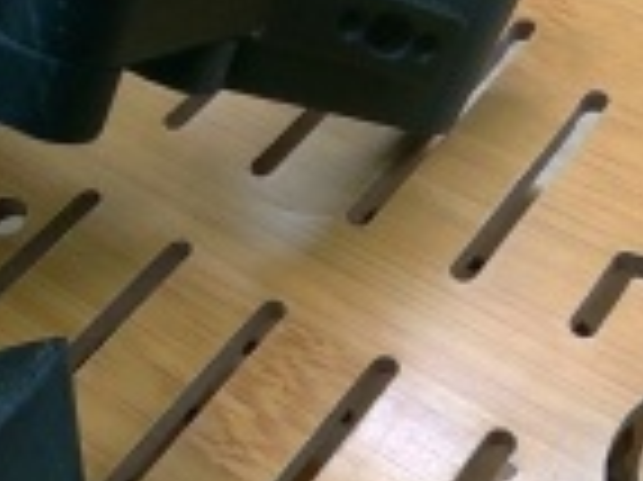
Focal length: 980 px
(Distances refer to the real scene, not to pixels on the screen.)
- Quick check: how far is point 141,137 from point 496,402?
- 5.7 cm
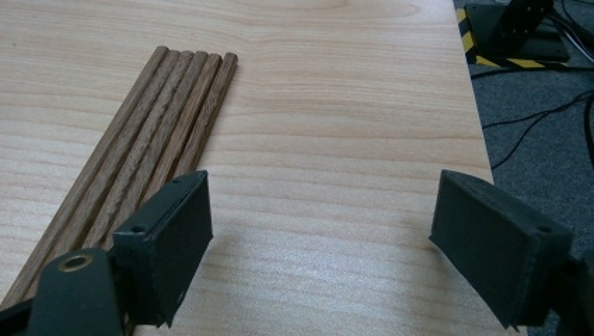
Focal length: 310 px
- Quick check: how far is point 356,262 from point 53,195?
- 11.8 cm
